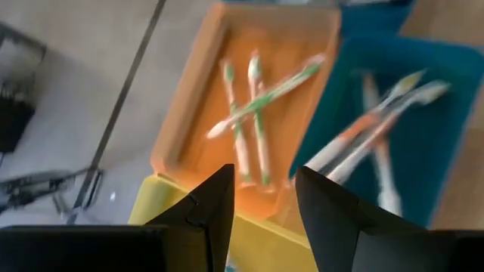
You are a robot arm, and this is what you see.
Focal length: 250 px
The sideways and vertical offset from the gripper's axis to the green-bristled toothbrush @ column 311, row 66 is 8.1 cm to the right and 3.3 cm up.
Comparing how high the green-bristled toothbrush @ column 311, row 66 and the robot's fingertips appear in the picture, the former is higher.
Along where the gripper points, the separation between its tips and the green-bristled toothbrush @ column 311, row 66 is 24.7 cm.
